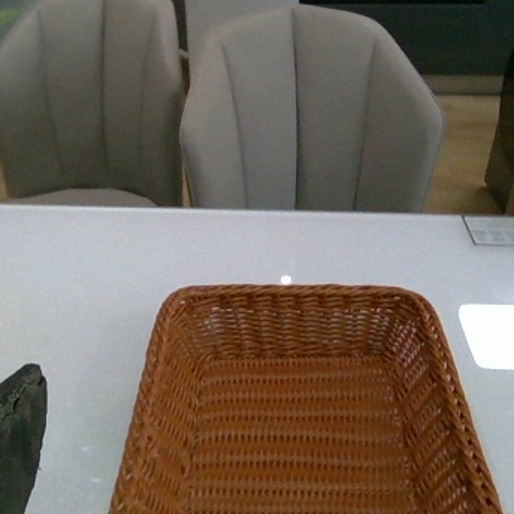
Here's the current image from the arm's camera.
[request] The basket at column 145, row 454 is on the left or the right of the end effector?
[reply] Left, judging by the image.
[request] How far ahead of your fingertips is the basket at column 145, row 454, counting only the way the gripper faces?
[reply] The basket at column 145, row 454 is 0.209m ahead.
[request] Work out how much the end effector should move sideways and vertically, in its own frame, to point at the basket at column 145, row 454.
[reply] Go 0.076m to the left and 0.259m down.
